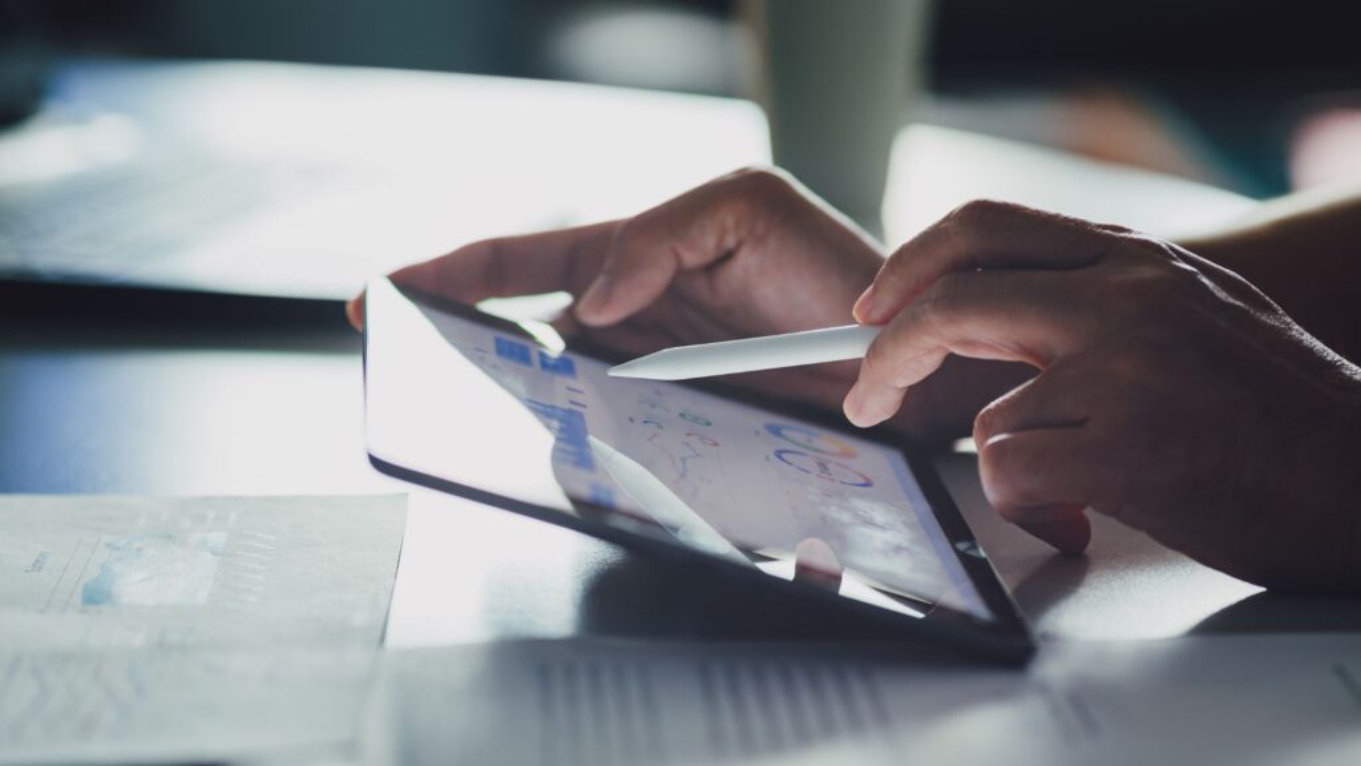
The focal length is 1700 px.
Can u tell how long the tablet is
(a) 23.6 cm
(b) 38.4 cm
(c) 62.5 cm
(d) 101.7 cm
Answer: a
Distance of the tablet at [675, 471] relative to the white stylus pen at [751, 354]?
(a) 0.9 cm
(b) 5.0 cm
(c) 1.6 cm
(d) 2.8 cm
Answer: b
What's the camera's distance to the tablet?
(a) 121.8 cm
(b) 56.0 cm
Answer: b
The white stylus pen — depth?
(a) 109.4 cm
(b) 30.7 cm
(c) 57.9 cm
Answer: c
